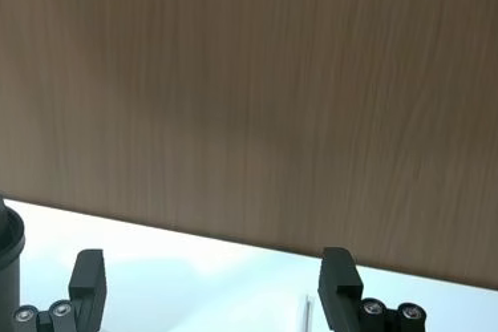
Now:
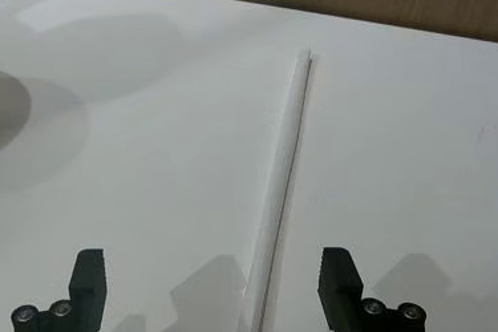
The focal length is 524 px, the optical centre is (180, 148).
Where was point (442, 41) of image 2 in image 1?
[416, 282]
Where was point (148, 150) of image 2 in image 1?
out of view
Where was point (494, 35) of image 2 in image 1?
[459, 276]
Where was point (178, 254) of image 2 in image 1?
out of view
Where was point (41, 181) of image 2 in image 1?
out of view
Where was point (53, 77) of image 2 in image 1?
hidden
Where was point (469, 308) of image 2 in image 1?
out of view
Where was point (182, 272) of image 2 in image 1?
out of view
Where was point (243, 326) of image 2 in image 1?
out of view
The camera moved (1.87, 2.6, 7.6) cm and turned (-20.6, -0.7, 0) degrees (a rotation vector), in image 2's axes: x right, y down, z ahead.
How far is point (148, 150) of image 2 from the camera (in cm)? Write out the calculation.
Match in image 1: out of view, so can't triangulate
Estimated depth ≈ 27.0 cm
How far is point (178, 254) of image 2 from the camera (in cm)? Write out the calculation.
Match in image 1: out of view, so can't triangulate
Estimated depth ≈ 22.3 cm
